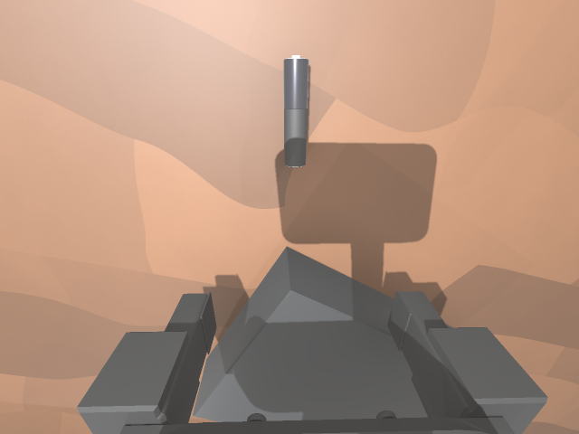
How far is the battery at (295, 110) located from the box at (308, 352)? Answer in a sentence. It's about 4.8 inches.
Can you tell how far the battery at (295, 110) is from the camera? Tell me briefly. Close to 4.2 inches.
Which would the camera see as farther away: the box at (308, 352) or the surface at (374, 279)? Answer in a sentence. The farther one is the surface at (374, 279).
